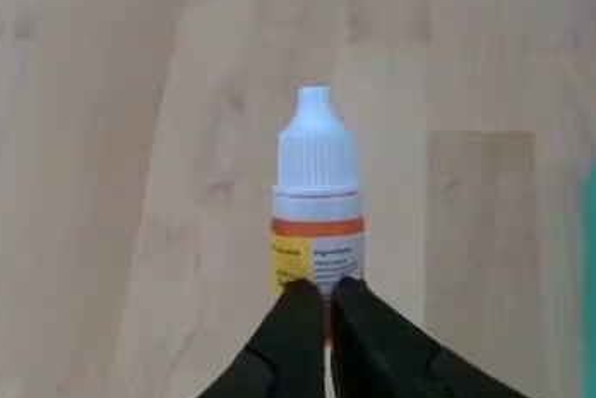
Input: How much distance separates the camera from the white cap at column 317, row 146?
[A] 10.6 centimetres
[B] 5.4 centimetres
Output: [A] 10.6 centimetres
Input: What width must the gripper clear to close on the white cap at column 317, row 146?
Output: 1.5 centimetres
